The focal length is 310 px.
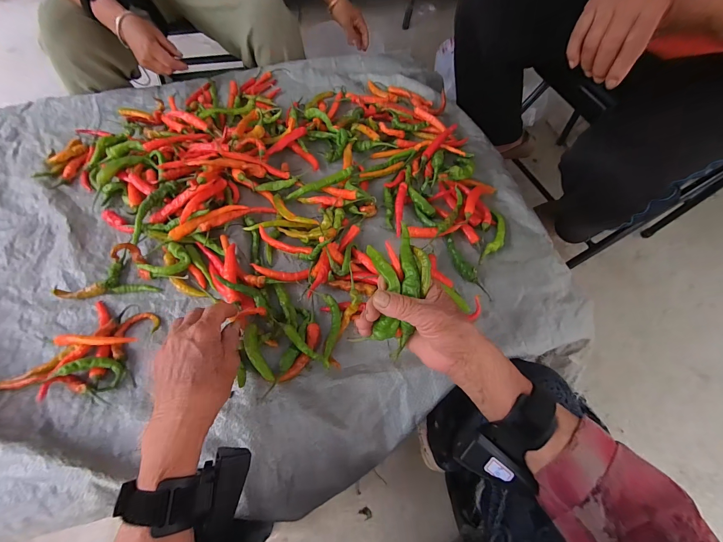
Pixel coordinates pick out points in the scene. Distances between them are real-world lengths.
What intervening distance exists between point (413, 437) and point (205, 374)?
567 mm

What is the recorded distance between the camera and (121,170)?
1.763 feet

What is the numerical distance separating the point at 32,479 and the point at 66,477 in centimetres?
4.4

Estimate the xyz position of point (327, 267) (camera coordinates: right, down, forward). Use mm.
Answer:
(-47, -5, 438)

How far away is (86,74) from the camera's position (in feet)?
2.183

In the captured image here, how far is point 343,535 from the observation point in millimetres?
630

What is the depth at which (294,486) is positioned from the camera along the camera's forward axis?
1.077 feet

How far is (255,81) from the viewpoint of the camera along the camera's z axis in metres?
0.731

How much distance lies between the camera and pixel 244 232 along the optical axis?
0.484 m

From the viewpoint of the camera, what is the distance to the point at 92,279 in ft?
1.461

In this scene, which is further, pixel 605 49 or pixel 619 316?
pixel 619 316

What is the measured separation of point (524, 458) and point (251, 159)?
21.14 inches

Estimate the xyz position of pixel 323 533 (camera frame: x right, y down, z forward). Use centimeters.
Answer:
(-7.7, 52.9, 63.0)

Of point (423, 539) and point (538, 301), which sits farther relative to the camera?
point (423, 539)

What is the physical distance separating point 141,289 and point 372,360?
0.334m

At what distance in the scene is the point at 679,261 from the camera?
1.042 m

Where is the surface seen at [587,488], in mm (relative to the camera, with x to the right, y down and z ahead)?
(180, 174, 249)

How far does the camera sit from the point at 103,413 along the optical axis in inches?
13.94

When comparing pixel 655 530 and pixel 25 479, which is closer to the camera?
pixel 655 530

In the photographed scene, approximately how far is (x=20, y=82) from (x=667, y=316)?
2.300 m

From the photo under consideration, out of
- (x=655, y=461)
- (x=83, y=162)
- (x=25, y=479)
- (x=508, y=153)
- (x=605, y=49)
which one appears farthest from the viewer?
(x=508, y=153)

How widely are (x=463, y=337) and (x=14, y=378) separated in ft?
1.674

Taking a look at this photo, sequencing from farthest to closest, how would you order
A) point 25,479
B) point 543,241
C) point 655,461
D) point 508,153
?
1. point 508,153
2. point 655,461
3. point 543,241
4. point 25,479
